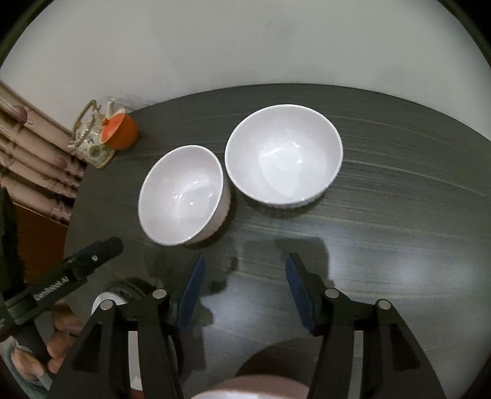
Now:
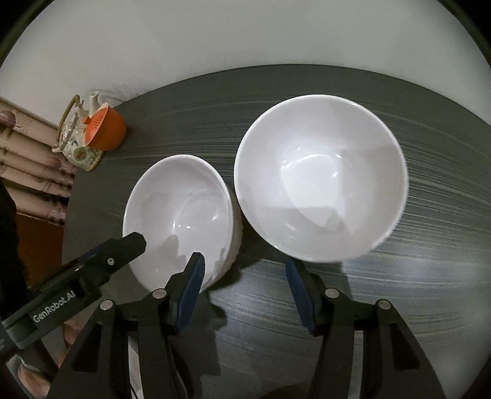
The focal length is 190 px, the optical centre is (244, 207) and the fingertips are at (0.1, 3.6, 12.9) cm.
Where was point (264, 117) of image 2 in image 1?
[248, 119]
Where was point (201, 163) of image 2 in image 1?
[205, 151]
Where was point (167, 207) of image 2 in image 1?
[173, 191]
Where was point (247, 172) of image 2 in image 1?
[234, 159]
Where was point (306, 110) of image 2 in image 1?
[276, 115]
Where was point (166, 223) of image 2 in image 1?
[171, 205]
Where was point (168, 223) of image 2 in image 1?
[173, 205]
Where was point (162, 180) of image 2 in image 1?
[172, 167]
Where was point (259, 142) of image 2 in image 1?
[244, 137]
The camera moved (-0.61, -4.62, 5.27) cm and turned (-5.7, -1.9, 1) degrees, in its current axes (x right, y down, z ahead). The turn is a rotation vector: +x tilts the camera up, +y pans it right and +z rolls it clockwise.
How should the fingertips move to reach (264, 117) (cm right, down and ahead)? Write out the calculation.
In image 1: (248, 119)
Lens distortion: too large to triangulate
Depth ≈ 11.9 cm
Right of the camera ≈ 1.4 cm
Down from the camera ≈ -6.2 cm
From the fingertips = (right, down, depth) − fingertips = (1.4, -6.2, 11.9) − (0.1, 3.6, 12.9) = (1.3, -9.8, -1.0) cm
Between the fingers? no
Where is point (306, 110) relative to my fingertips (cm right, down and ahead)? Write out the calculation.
In image 1: (276, 115)
Lens distortion: too large to triangulate
Depth ≈ 11.7 cm
Right of the camera ≈ 4.4 cm
Down from the camera ≈ -6.9 cm
From the fingertips = (right, down, depth) − fingertips = (4.4, -6.9, 11.7) − (0.1, 3.6, 12.9) = (4.3, -10.5, -1.2) cm
Between the fingers? no
